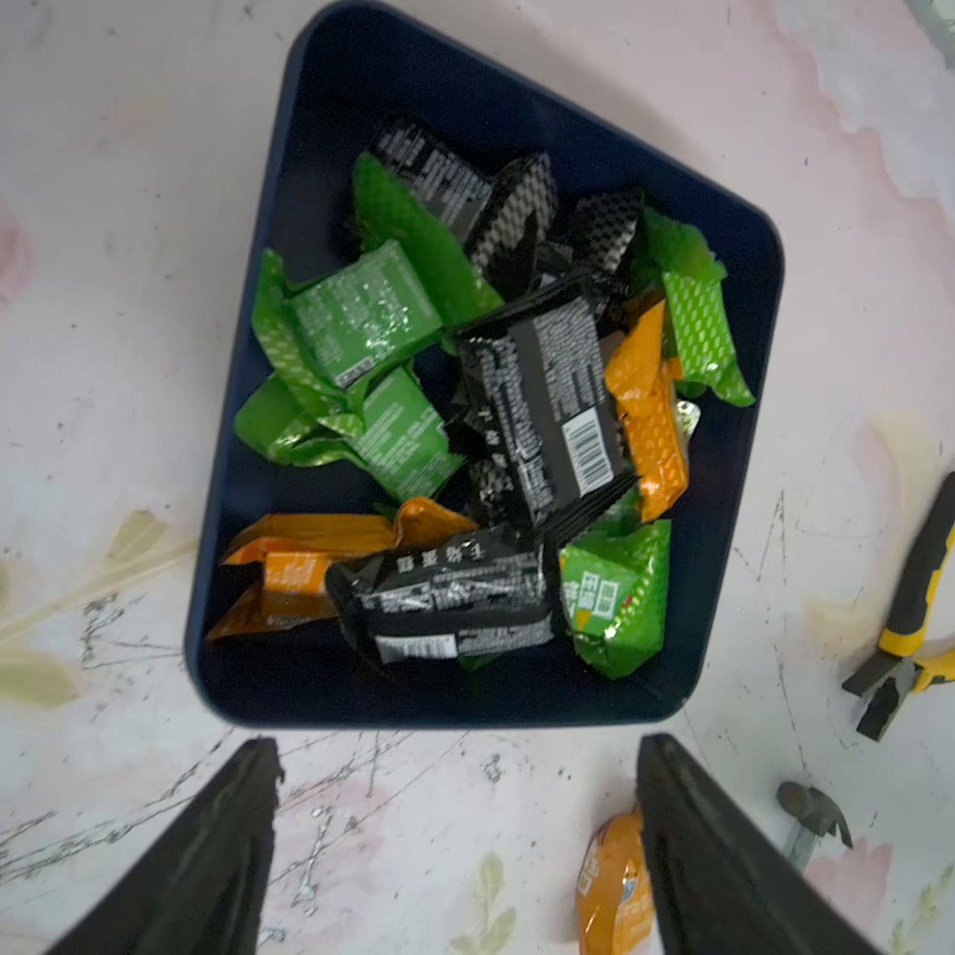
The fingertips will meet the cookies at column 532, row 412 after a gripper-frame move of 0.9 in right, 1.0 in up and 3.7 in forward.
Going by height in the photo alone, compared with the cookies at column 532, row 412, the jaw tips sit lower.
